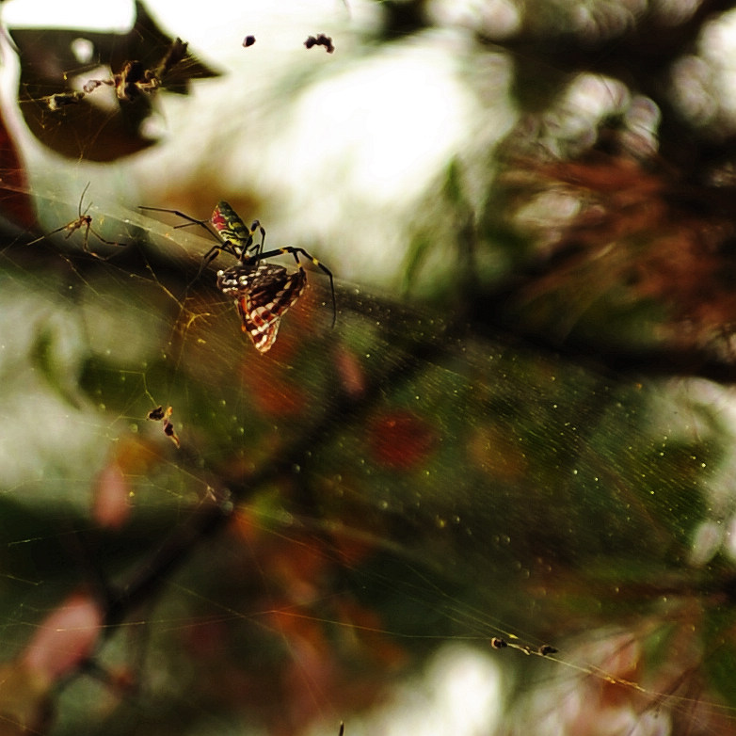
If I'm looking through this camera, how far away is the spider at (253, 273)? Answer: around 36.3 centimetres
